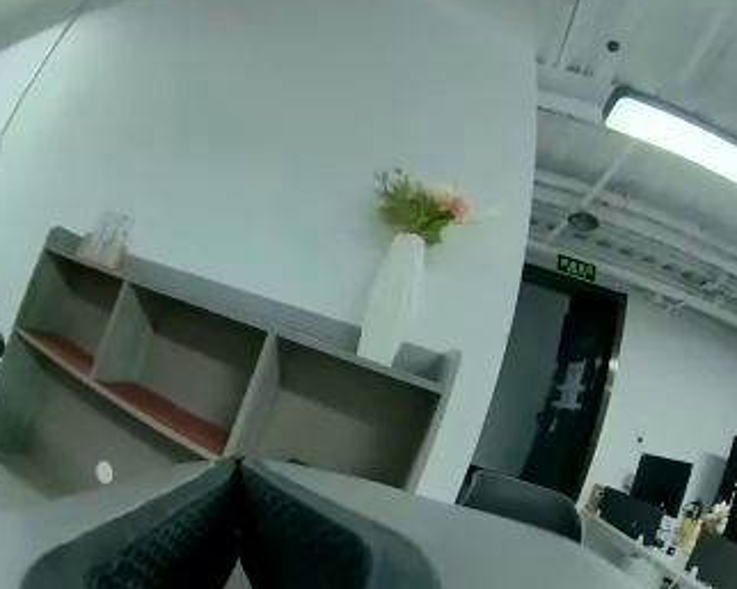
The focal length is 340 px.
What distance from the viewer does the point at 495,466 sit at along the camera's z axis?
11.580 ft

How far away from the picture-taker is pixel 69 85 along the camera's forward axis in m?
0.877

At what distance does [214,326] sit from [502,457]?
3754 millimetres

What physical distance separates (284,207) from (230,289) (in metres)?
0.207

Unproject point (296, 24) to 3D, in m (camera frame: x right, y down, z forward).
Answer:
(-0.150, -0.764, 0.823)

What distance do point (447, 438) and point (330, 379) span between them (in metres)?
0.223

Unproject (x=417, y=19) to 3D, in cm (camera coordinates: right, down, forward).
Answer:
(17.4, -70.2, 79.8)

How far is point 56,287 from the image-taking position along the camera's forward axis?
0.605m

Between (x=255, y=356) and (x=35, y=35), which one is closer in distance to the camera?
(x=255, y=356)

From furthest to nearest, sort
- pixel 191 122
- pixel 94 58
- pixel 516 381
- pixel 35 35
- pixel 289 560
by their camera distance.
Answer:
pixel 516 381 > pixel 35 35 > pixel 94 58 > pixel 191 122 > pixel 289 560

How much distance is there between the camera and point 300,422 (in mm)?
590

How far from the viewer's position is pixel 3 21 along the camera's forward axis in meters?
1.219

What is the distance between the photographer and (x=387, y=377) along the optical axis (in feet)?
1.977

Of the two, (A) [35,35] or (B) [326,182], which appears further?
(A) [35,35]

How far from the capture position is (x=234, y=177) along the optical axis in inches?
28.11

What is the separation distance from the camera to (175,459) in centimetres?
57.3

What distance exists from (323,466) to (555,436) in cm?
363.2

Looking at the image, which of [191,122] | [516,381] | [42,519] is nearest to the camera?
[42,519]

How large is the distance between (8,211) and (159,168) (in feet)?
2.375

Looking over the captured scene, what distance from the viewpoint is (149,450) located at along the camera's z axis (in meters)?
0.576

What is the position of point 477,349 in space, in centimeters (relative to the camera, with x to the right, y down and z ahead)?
(18.9, 9.3, 61.8)

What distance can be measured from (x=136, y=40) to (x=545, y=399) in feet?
14.300

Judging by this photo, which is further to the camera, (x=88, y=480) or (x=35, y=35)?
(x=35, y=35)
